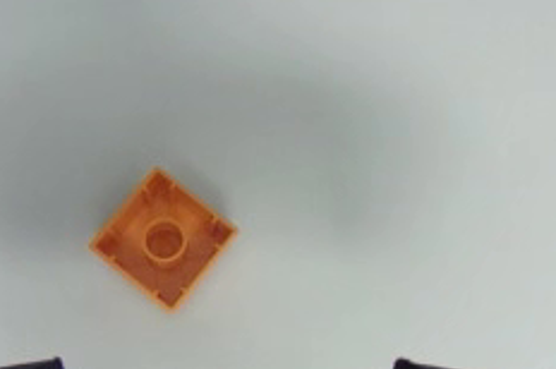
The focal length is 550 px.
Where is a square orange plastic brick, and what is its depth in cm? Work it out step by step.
Position in the image: (164, 238)
Edge pixels: (122, 206), (205, 272)
Size in the image = sqrt((205 - 122)^2 + (272 - 206)^2) = 106 px
Actual size: about 3.2 cm
Depth = focal length * actual size / size in the image = 550 * 3.2 / 106 = 16.6 cm
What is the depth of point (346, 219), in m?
0.186
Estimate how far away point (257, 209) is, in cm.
18.4
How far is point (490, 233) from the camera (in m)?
0.190
